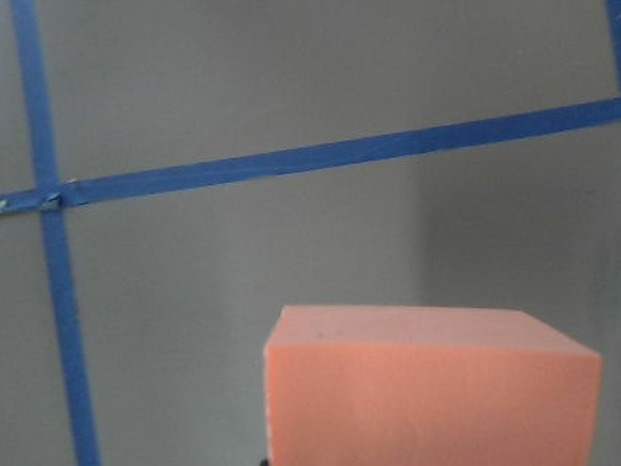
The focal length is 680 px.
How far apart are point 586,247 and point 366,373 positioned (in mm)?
178

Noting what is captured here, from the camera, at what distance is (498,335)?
5.30 inches

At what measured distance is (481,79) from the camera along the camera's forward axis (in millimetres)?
272

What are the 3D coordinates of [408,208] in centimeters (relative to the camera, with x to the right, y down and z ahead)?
(4.0, -1.0, 27.5)

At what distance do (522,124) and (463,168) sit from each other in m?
0.029

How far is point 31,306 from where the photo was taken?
0.290 meters

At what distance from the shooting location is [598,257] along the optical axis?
26.6 cm

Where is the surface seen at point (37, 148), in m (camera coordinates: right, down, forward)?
(-0.113, -0.035, 0.291)

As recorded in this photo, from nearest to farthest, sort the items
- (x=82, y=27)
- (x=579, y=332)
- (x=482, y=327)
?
(x=482, y=327) → (x=579, y=332) → (x=82, y=27)

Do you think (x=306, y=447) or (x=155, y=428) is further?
(x=155, y=428)

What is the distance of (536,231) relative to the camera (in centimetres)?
26.9

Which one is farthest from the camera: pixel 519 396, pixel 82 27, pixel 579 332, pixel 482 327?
pixel 82 27

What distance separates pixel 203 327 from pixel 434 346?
0.576 feet

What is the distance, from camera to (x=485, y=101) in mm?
272

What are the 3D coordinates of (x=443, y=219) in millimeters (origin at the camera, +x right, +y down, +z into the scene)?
(54, -5, 273)

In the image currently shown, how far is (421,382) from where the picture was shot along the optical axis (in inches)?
4.75

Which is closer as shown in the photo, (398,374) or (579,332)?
(398,374)

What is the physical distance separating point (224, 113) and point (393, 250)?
0.294 feet

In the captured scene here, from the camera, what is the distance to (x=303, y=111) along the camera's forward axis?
0.280m

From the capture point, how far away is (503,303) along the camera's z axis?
270 mm

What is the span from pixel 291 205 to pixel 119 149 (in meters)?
0.075

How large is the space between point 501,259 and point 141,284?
0.148 m

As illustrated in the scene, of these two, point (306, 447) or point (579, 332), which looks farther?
point (579, 332)
